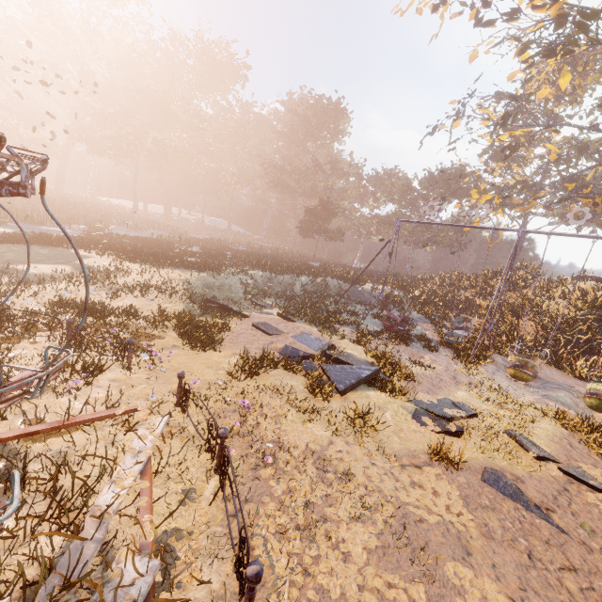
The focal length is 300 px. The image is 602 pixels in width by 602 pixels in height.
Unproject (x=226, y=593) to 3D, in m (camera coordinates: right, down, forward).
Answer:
(-0.72, 2.83, 2.91)

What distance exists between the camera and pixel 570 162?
115 feet

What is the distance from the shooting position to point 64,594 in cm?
230

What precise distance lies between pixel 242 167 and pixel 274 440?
3080 inches

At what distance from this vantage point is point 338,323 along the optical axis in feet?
51.4

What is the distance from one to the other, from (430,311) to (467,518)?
17739 millimetres

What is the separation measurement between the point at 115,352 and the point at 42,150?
62079mm

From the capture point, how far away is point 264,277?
22484 mm

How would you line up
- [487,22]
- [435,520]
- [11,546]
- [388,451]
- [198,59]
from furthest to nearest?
[198,59]
[487,22]
[388,451]
[435,520]
[11,546]

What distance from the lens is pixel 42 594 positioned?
2.31 metres

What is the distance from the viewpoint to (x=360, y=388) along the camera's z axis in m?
9.16

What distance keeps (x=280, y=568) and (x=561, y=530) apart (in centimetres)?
509

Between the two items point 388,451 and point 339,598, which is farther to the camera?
point 388,451

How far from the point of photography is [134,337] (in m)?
8.76

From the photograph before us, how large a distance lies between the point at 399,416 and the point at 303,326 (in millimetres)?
7176

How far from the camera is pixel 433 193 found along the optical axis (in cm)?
4831

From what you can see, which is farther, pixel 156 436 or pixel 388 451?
pixel 388 451

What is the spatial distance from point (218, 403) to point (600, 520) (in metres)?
7.61

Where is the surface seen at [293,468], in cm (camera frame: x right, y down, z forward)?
(-12, 280, 502)

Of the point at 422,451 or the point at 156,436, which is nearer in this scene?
the point at 156,436

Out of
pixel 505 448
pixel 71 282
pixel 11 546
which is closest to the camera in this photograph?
pixel 11 546

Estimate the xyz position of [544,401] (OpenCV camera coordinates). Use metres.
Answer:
(9.07, 3.74, 11.23)

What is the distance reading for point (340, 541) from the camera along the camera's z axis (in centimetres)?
393
